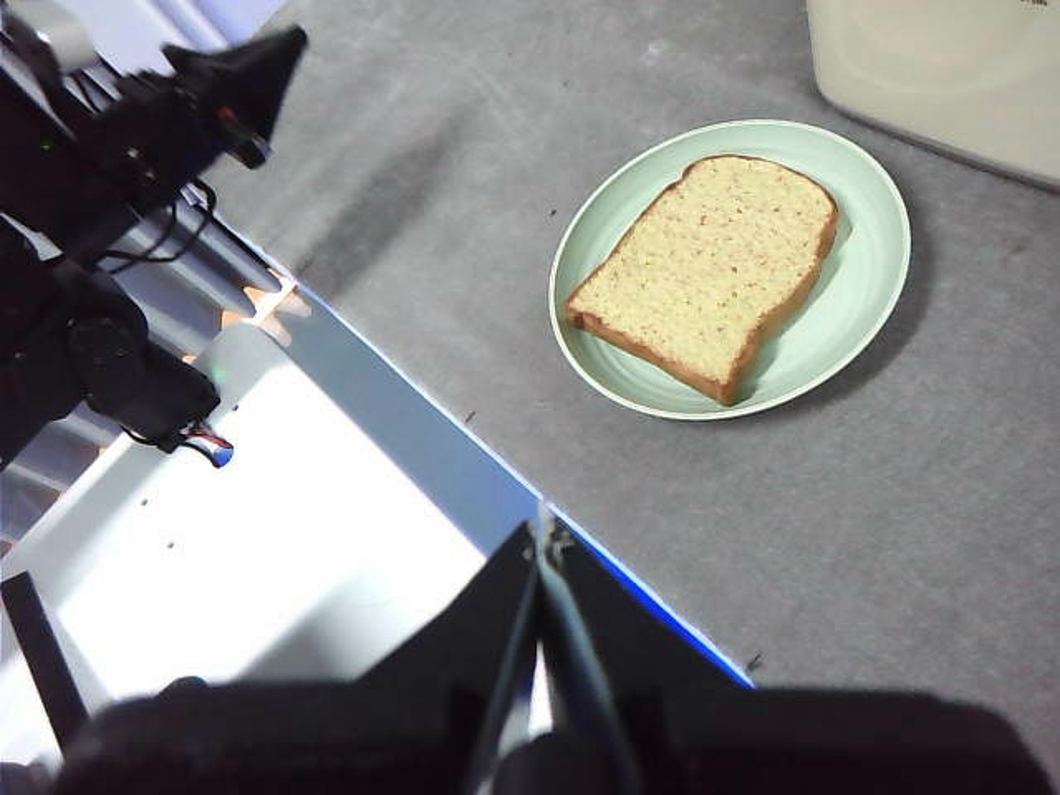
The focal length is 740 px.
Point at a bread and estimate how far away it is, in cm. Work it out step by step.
Location: (719, 260)
Edge pixels: (646, 358), (778, 164)
Span in pixels = sqrt((778 - 646)**2 + (358 - 164)**2) = 235 px
Real span ~ 14.0 cm
Depth = focal length * real span / span in pixels = 740 * 14.0 / 235 = 44.1 cm
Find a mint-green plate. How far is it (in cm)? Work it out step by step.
Location: (852, 302)
Edge pixels: (565, 352), (895, 187)
Span in pixels = sqrt((895 - 565)**2 + (352 - 187)**2) = 369 px
Real span ~ 19.7 cm
Depth = focal length * real span / span in pixels = 740 * 19.7 / 369 = 39.5 cm
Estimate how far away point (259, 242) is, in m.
0.625
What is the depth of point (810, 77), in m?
0.483
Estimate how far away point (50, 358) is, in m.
0.406
